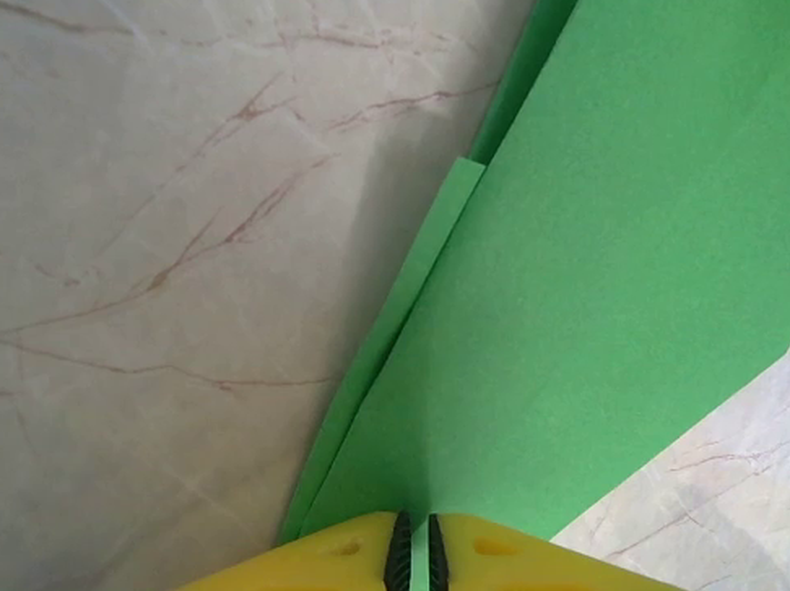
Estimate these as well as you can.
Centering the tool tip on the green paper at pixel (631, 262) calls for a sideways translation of 0.034m to the right.
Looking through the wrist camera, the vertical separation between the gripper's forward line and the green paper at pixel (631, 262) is 0.035m up.
